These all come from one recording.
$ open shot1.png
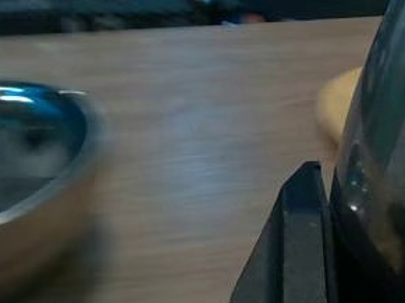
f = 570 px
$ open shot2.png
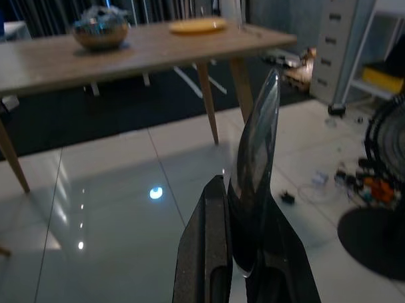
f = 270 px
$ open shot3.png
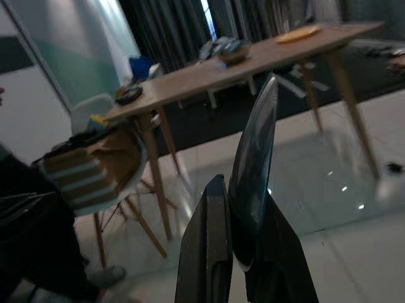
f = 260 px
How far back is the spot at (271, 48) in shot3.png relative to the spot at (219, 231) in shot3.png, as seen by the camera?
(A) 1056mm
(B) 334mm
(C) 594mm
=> (A) 1056mm
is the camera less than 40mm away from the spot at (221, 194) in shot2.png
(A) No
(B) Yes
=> (A) No
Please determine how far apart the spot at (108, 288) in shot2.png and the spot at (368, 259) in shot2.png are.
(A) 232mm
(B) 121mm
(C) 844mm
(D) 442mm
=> (C) 844mm
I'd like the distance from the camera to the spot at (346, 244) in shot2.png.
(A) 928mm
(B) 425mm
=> (A) 928mm
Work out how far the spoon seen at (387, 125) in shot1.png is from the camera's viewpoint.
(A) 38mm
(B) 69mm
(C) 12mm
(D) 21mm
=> (B) 69mm
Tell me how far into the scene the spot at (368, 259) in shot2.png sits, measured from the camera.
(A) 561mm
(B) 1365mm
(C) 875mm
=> (C) 875mm
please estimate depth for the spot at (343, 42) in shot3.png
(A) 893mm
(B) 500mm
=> (A) 893mm
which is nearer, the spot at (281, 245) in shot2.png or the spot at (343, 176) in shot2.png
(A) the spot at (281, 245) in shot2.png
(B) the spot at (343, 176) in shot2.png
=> (A) the spot at (281, 245) in shot2.png
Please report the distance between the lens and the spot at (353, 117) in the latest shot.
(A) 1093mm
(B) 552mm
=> (A) 1093mm
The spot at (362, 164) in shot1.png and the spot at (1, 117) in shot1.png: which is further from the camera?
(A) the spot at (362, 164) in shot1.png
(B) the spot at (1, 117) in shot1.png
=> (B) the spot at (1, 117) in shot1.png
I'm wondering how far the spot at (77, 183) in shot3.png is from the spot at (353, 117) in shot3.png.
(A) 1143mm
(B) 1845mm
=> (A) 1143mm
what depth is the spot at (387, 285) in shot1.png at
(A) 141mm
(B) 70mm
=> (B) 70mm
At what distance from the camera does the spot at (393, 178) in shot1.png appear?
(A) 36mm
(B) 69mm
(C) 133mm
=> (B) 69mm
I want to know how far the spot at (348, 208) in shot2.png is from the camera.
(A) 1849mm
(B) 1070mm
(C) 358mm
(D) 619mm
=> (B) 1070mm
